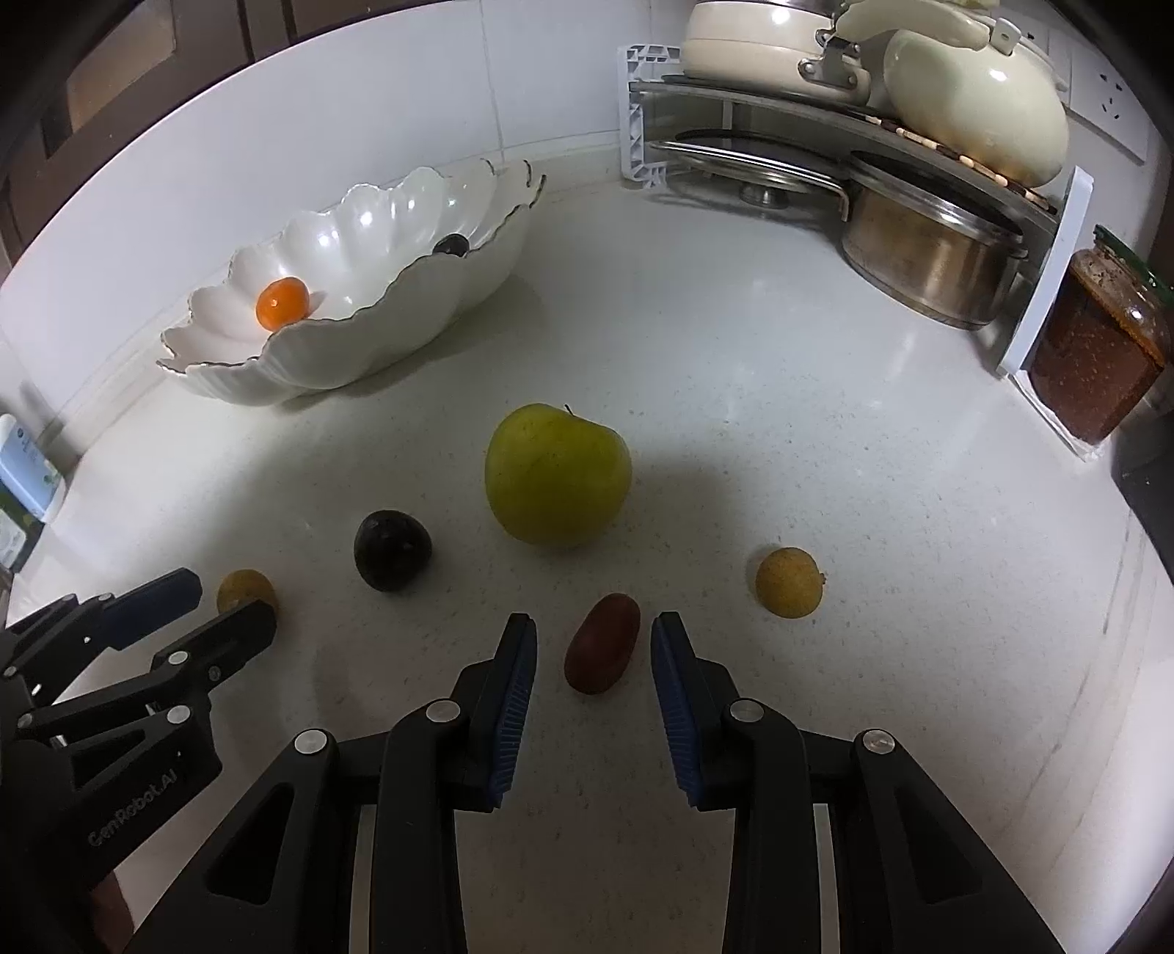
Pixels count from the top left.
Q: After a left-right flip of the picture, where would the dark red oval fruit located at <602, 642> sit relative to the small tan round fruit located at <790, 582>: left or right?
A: right
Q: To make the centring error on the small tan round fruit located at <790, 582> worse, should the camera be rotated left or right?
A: left
